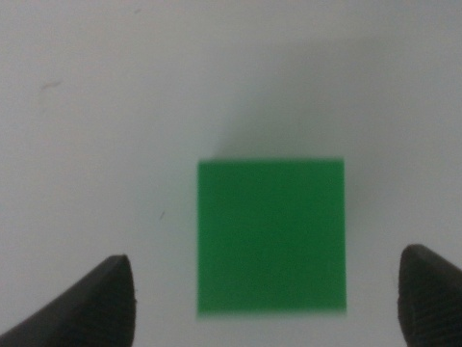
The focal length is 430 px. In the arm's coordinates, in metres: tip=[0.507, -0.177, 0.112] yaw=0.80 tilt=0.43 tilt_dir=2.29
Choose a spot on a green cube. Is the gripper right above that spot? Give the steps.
Green cube: pixel (271, 237)
Where the gripper would land: (268, 262)
Error right in the picture ≈ 0.002 m
Error up in the picture ≈ 0.008 m
Picture right, in the arm's axes = (cos(yaw), sin(yaw)) = (cos(0.80), sin(0.80)) = (0.697, 0.717)
Picture up, in the arm's axes = (-sin(yaw), cos(yaw)) = (-0.717, 0.697)
Move = error right × picture right + error up × picture up = 0.002 × (0.697, 0.717) + 0.008 × (-0.717, 0.697) = (-0.004, 0.007) m
Goal = tip + move = (0.507, -0.177) + (-0.004, 0.007) = (0.503, -0.170) m
Distance to move = √((-0.004)² + 0.007²) = 0.008 m
Lined up (within 0.02 m)? 0.008 < 0.02, so yes
